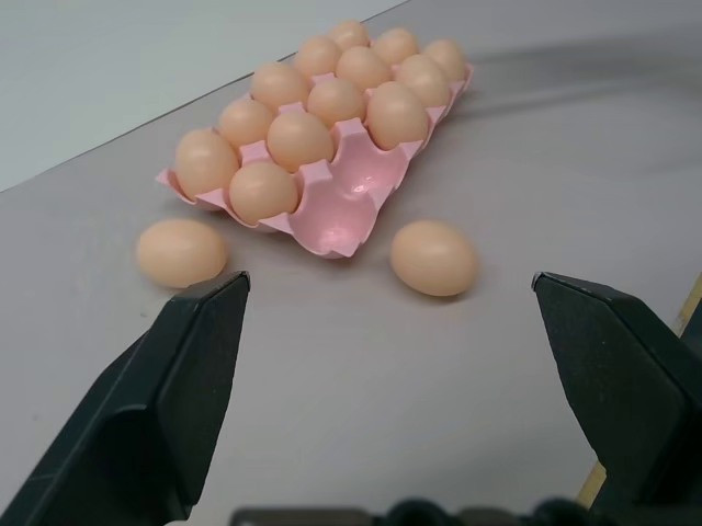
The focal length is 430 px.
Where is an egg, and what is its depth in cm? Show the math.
Position in the image: (432, 256)
Edges: (391, 258), (476, 258)
Span in pixels = 476 - 391 = 85 px
Actual span ≈ 4.2 cm
Distance = focal length × actual span / span in pixels = 430 × 4.2 / 85 = 21.2 cm
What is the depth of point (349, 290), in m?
0.232
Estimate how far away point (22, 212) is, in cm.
28.5
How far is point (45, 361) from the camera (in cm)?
21.2
